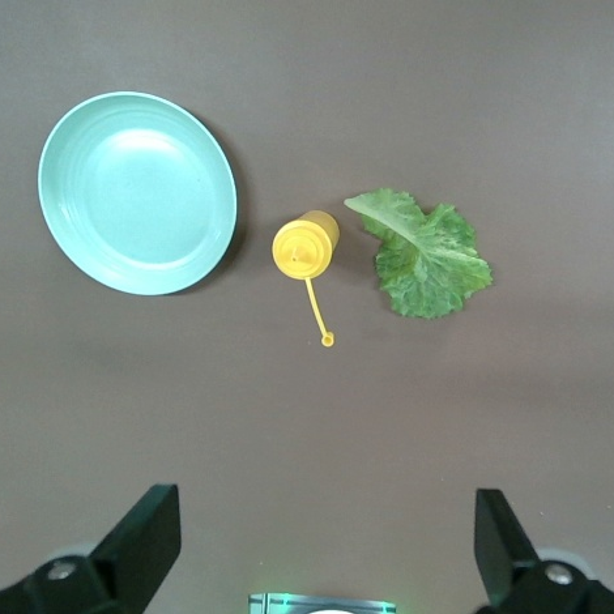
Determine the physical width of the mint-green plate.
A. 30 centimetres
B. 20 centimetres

B.

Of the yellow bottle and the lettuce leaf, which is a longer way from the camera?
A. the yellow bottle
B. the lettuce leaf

B.

